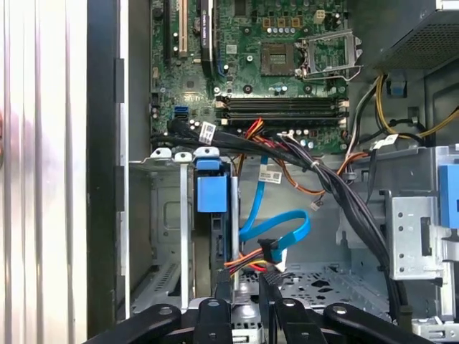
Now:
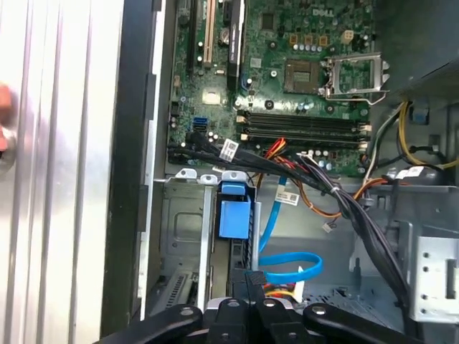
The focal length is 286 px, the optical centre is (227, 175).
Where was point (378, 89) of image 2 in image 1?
[352, 65]
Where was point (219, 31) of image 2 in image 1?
[193, 21]
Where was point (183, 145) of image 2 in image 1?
[165, 134]
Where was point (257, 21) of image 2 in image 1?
[230, 8]
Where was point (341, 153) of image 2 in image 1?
[322, 131]
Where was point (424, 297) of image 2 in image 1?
[402, 256]
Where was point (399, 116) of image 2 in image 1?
[376, 90]
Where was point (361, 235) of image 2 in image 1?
[341, 205]
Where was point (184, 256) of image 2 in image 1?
[176, 243]
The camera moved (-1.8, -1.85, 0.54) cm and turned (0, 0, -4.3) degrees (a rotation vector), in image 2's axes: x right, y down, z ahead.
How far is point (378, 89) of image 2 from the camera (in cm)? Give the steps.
Match in image 1: (352, 65)
Lens distortion: small
Without the rotation = (352, 65) rotated by (0, 0, 4.3) degrees = (360, 75)
Disparity in x = 360 - 378 = -18 px
Pixels from centre = 360 - 227 = 133 px
Depth = (focal length × move right - pixels from centre × move ahead) / disparity = (286 × (-1.8) - 133 × 0.54) / (-18) = (-514.8 - 71.82) / (-18) = -586.62 / (-18) = 32.6 cm
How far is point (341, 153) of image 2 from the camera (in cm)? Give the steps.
Match in image 1: (322, 131)
Lens distortion: small
Without the rotation = (322, 131) rotated by (0, 0, 4.3) degrees = (325, 138)
Disparity in x = 325 - 341 = -16 px
Pixels from centre = 325 - 227 = 98 px
Depth = (focal length × move right - pixels from centre × move ahead) / disparity = (286 × (-1.8) - 98 × 0.54) / (-16) = (-514.8 - 52.92) / (-16) = -567.72 / (-16) = 35.5 cm
